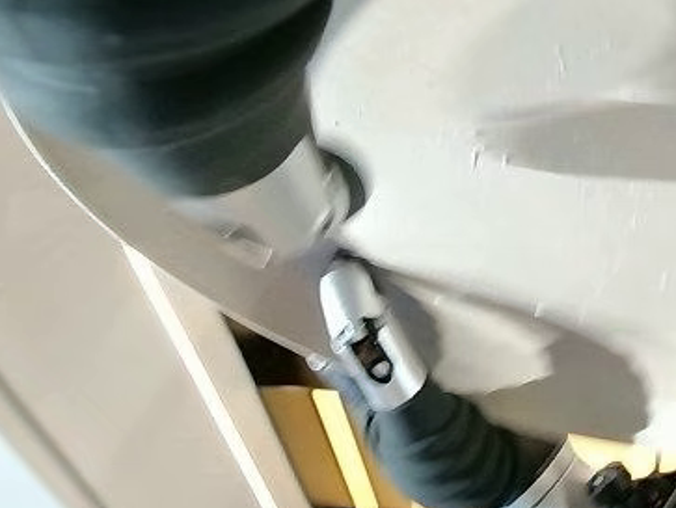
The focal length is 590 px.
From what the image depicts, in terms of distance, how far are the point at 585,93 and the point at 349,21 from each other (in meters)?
0.05

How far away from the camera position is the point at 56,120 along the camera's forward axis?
0.07m

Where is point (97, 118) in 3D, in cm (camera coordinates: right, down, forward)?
(-2.8, -1.6, 7.2)

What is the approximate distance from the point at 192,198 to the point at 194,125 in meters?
0.02

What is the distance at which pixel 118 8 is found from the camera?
0.187ft

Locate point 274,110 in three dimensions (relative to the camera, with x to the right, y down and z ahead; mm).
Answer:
(-9, -19, 80)

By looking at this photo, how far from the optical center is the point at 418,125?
0.12 m

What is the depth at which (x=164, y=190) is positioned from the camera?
3.57 inches

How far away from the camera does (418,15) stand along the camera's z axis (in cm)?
9.4

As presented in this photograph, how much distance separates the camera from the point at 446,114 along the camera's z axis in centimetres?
11.8

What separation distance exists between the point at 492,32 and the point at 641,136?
33mm

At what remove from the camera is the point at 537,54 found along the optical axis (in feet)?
0.32

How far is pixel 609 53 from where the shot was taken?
9.3 cm

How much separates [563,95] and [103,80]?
7.6 centimetres

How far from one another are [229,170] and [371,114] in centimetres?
4.4

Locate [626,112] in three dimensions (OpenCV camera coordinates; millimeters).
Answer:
(51, -25, 99)

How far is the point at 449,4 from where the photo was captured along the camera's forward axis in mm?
95
